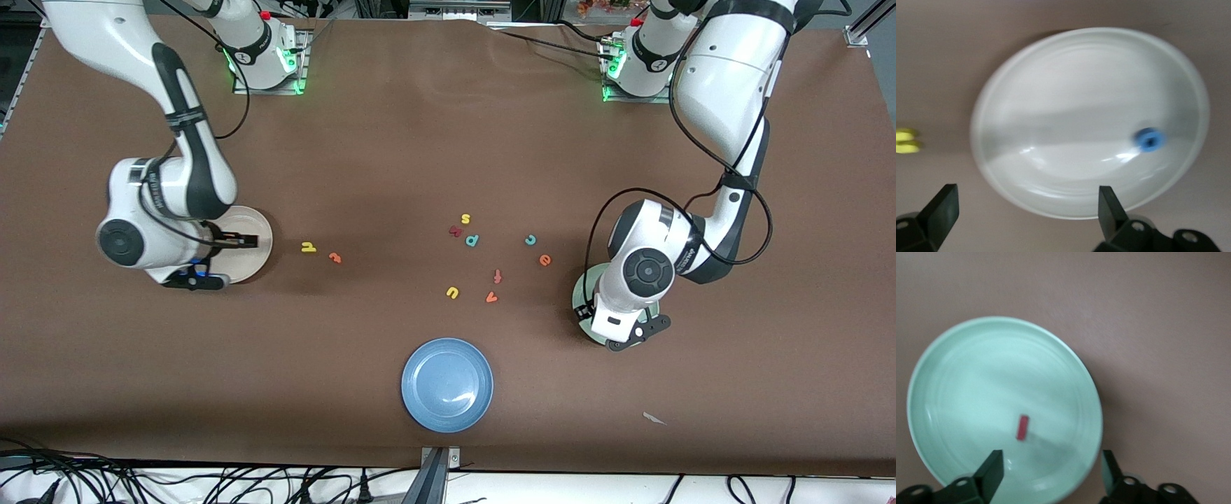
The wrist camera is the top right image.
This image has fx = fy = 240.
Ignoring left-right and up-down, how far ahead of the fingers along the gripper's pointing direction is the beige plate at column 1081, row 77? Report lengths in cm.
4.9
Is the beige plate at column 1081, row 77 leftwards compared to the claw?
No
